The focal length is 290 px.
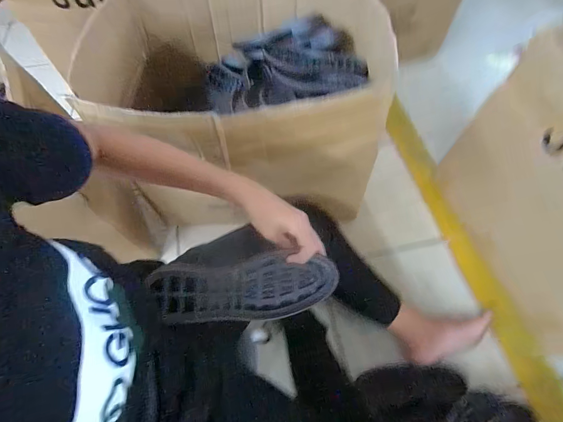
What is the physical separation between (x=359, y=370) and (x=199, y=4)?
1.020 metres

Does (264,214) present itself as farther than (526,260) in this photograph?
No

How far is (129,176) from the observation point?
41.2cm

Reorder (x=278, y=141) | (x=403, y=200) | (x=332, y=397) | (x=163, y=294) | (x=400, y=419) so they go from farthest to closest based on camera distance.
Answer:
(x=403, y=200)
(x=332, y=397)
(x=400, y=419)
(x=278, y=141)
(x=163, y=294)

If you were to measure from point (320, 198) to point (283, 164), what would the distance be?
0.706 ft

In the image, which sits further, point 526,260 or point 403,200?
point 403,200

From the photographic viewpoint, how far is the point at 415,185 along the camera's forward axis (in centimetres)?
103.2

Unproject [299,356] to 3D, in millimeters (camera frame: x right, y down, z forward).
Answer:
(44, 360, 730)

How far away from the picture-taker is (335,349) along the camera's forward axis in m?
0.732

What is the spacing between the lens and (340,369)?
2.269ft

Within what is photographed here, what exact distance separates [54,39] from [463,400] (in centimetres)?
156.0

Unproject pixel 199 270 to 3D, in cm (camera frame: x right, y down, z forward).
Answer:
(-10.9, 7.9, 39.2)

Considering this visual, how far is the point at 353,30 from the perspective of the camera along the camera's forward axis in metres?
0.721

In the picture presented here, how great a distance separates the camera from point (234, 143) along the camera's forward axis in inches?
19.69

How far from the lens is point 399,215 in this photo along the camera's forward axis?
1.045 metres

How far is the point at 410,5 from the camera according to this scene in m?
1.032

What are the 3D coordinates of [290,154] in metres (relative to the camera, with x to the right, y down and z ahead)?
(0.017, -0.109, 0.570)

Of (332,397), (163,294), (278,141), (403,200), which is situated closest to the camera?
(163,294)

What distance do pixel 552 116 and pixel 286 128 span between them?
0.536m

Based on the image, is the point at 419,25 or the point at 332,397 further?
the point at 419,25

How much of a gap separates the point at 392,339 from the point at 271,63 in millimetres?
770

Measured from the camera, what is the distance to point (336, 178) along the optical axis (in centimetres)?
70.3

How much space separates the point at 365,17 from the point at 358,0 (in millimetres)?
40
